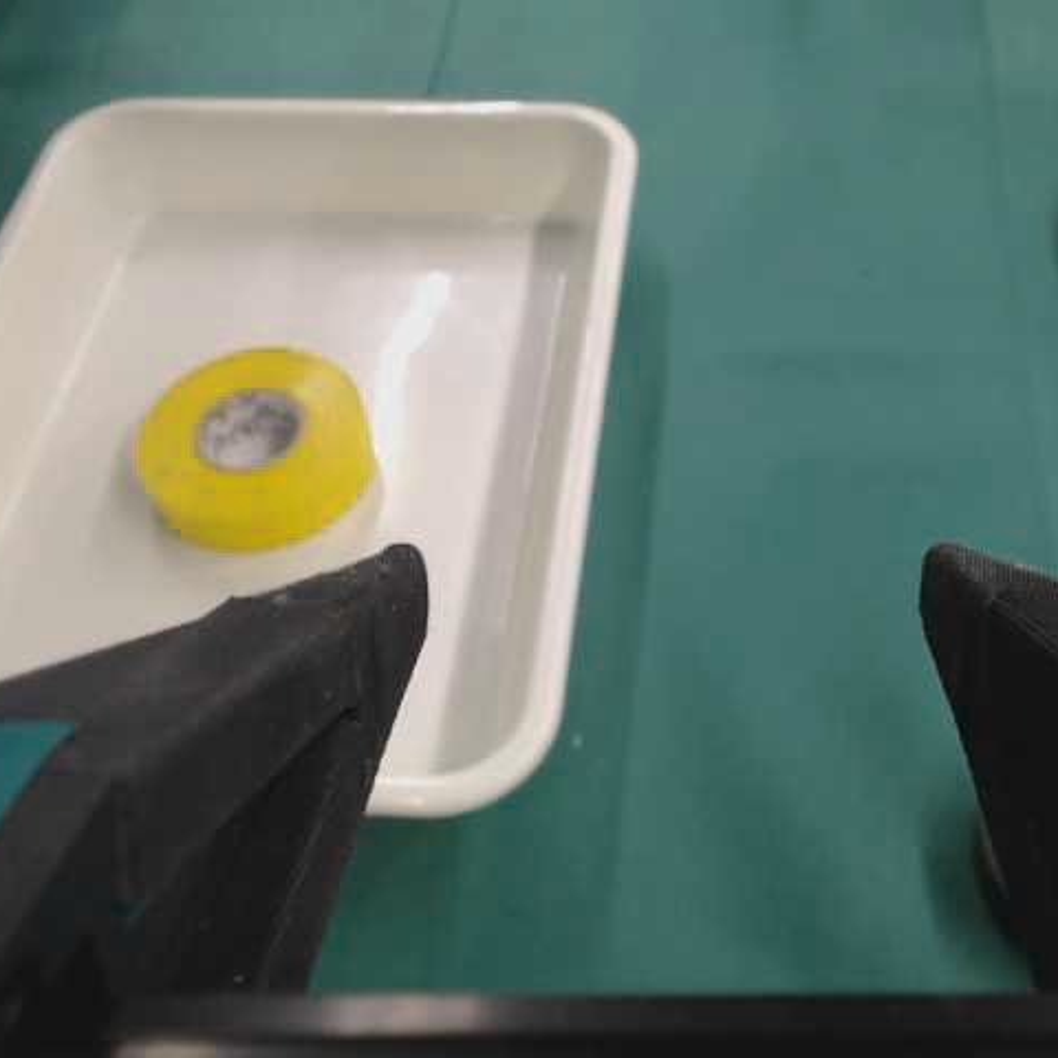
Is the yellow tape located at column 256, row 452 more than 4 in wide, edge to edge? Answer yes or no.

no

